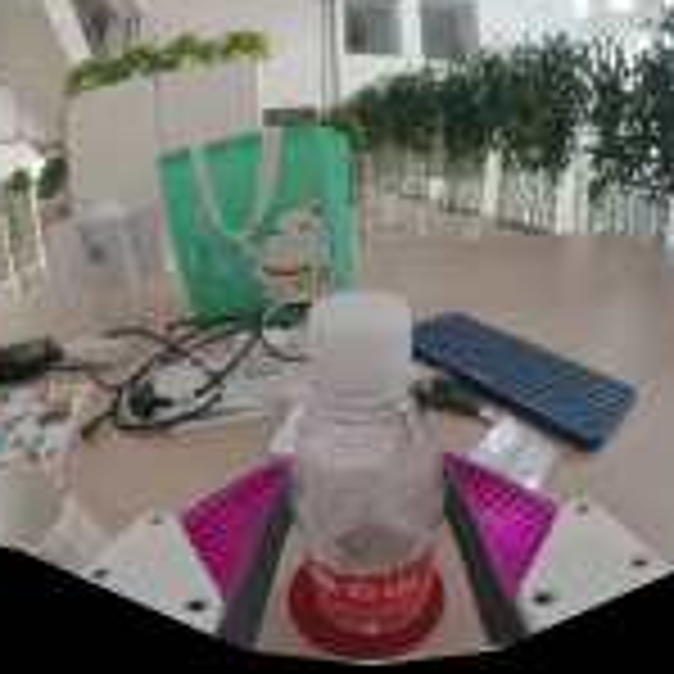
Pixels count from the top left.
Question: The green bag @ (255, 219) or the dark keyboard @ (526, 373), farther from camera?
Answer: The green bag

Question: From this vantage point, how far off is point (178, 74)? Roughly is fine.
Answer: 2.1 m

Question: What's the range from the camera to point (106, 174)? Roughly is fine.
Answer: 2.2 m

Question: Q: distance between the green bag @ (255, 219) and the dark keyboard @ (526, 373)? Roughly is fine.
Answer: 0.4 m

